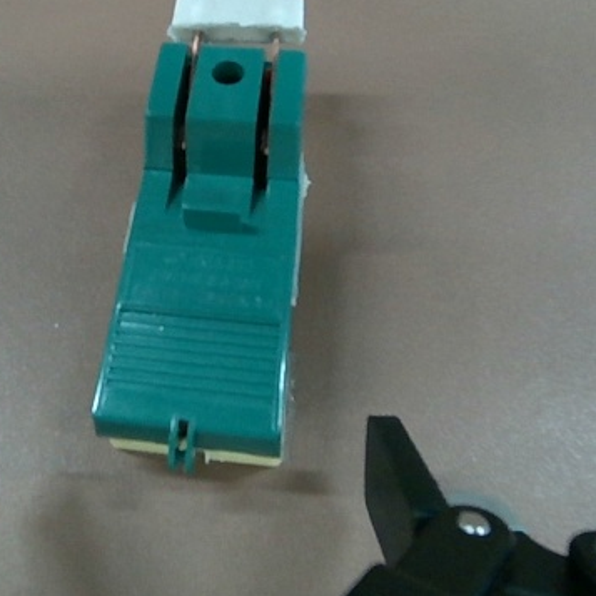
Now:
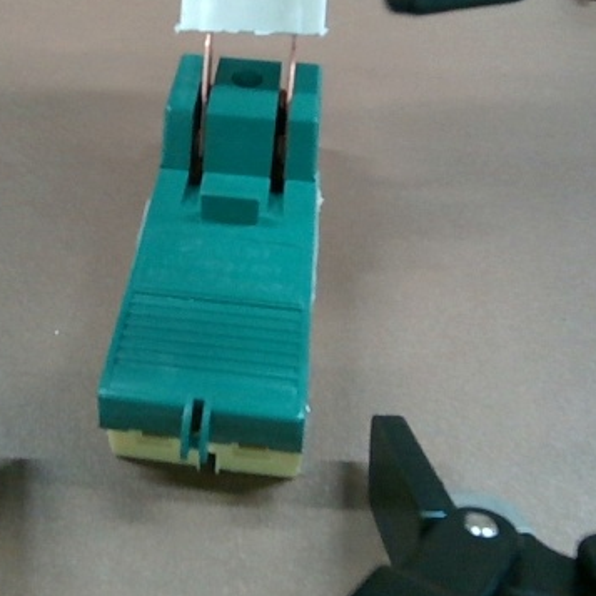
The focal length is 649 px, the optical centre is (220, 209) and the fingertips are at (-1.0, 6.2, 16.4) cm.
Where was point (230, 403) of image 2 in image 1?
[212, 422]
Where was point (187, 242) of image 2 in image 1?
[172, 255]
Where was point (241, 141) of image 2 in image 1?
[223, 142]
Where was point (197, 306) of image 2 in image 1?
[181, 323]
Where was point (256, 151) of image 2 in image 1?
[238, 150]
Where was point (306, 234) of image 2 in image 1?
[287, 242]
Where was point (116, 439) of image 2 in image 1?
[112, 440]
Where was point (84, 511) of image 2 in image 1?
[87, 497]
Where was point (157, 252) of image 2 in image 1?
[143, 266]
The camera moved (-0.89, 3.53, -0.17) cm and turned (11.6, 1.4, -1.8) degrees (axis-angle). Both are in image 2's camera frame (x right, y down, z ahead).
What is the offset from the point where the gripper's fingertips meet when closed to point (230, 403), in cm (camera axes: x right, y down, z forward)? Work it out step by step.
Same point in image 1: (212, 422)
Lens distortion: small
Corrected for the turn = (212, 422) rotated by (-11.6, -1.4, 1.8) degrees = (185, 580)
Parallax in y = 580 − 403 = 177 px
Pixels from centre = 580 − 209 = 371 px
Depth = (focal length × move down − pixels from centre × move ahead) ÷ parallax = (649 × 3.53 − 371 × (-0.17)) ÷ 177 = (2290.97 − (-63.07)) ÷ 177 = 2354.04 ÷ 177 = 13.3 cm
Right of the camera = (x − centre x) × depth ÷ focal length = (230 − 220) × 13.3 ÷ 649 = 0.2 cm
Down from the camera = (y − centre y) × depth ÷ focal length = (403 − 209) × 13.3 ÷ 649 = 4.0 cm
Offset = (right, down, depth) − fingertips = (0.2, 4.0, 13.3) − (-1.0, 6.2, 16.4) = (1.2, -2.2, -3.1) cm
Between the fingers? no
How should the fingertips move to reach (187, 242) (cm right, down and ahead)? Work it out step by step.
Same point in image 1: (172, 255)
Lens distortion: small
Corrected for the turn = (172, 255) rotated by (-11.6, -1.4, 1.8) degrees = (150, 389)
Parallax in y = 389 − 242 = 147 px
Pixels from centre = 389 − 209 = 180 px
Depth = (focal length × move down − pixels from centre × move ahead) ÷ parallax = (649 × 3.53 − 180 × (-0.17)) ÷ 147 = (2290.97 − (-30.6)) ÷ 147 = 2321.57 ÷ 147 = 15.8 cm
Right of the camera = (x − centre x) × depth ÷ focal length = (187 − 220) × 15.8 ÷ 649 = -0.8 cm
Down from the camera = (y − centre y) × depth ÷ focal length = (242 − 209) × 15.8 ÷ 649 = 0.8 cm
Offset = (right, down, depth) − fingertips = (-0.8, 0.8, 15.8) − (-1.0, 6.2, 16.4) = (0.2, -5.4, -0.6) cm
Between the fingers? no
